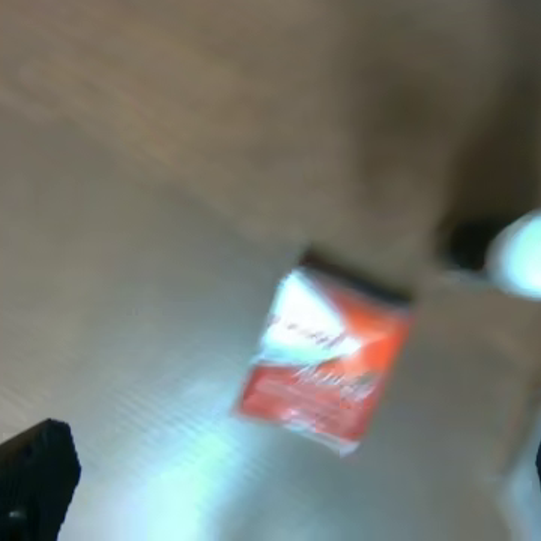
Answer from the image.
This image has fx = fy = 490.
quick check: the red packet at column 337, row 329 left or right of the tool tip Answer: right
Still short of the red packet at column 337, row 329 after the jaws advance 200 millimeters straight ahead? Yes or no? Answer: no
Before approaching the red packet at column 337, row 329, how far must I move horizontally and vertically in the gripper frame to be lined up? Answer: 22 millimeters right, 68 millimeters down
